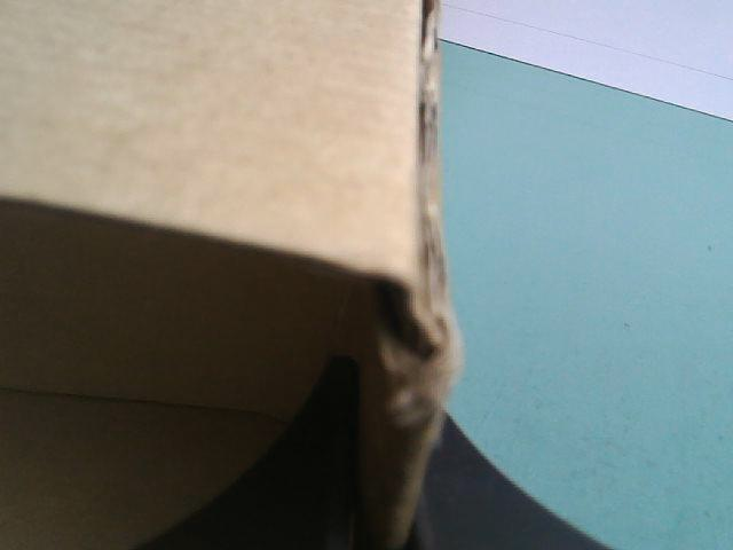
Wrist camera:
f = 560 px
The estimated depth of point column 482, row 335 from the camera is 27.3 centimeters.
The direct distance between point column 229, row 523 and point column 491, row 410 works out to 20.3 centimeters.
The distance from the camera to point column 491, row 410 is 24.9 centimeters.
The camera sees point column 515, row 257 at a depth of 30.7 centimeters.
Between point column 657, row 329 and point column 422, row 480, the one that comes first in depth is point column 422, row 480.
Measured from the camera, point column 229, row 523 is 6.3 centimeters away.
